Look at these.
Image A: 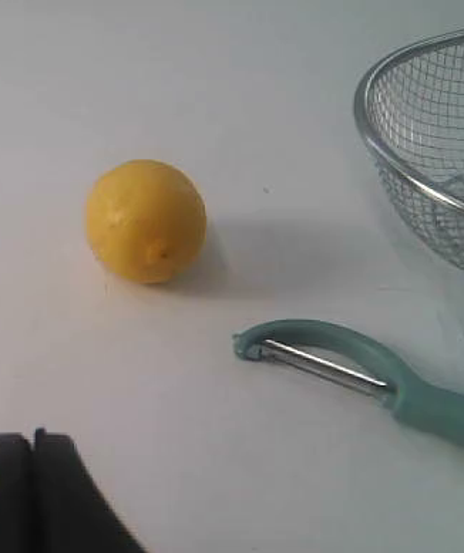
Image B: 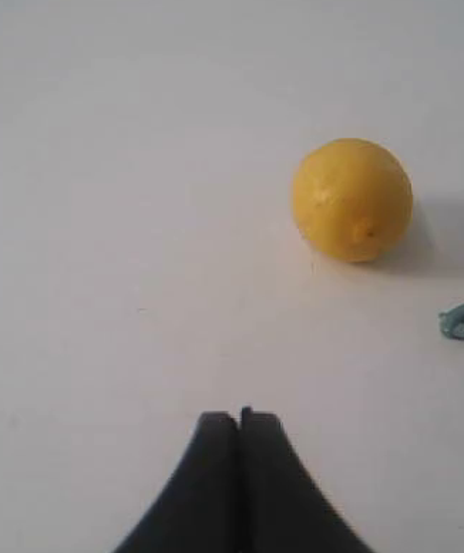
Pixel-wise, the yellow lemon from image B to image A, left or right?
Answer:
left
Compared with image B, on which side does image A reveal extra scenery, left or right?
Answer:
right
